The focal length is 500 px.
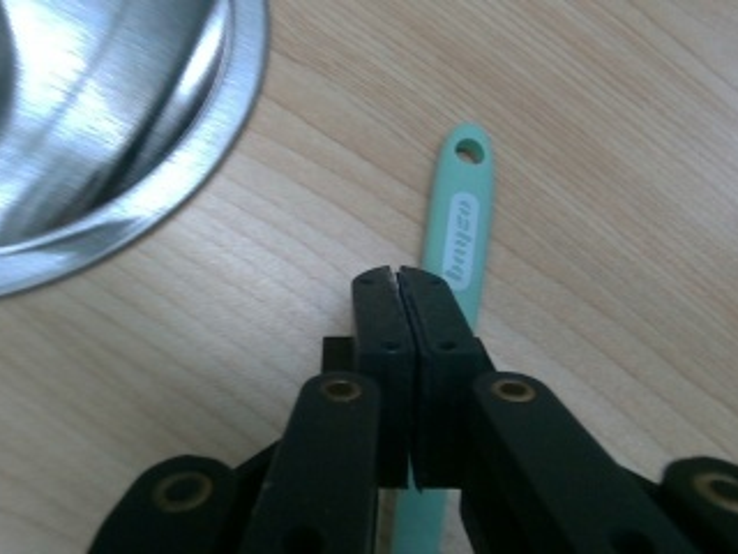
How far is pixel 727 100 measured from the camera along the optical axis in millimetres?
151

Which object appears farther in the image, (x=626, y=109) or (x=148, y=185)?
(x=626, y=109)

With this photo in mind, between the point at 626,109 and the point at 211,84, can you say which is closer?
the point at 211,84

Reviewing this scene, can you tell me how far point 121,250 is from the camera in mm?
113

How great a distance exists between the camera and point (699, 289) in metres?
0.133

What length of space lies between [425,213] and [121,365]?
0.079 m

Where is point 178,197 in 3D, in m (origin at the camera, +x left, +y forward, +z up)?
(0.045, 0.116, 0.019)

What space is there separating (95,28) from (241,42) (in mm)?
38

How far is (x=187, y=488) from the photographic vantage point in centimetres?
5.7

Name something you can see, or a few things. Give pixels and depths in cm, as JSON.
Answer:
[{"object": "teal handle", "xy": [457, 231], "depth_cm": 12.1}]

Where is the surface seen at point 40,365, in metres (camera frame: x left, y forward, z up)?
(0.070, 0.104, -0.019)

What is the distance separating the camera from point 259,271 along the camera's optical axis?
0.382 feet

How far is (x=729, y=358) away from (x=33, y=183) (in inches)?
6.91

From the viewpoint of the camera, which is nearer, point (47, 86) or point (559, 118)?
point (47, 86)

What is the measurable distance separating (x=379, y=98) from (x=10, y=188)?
0.092 m

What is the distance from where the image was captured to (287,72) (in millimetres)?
131

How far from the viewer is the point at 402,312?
0.087m

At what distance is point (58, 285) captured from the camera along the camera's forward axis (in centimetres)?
10.9
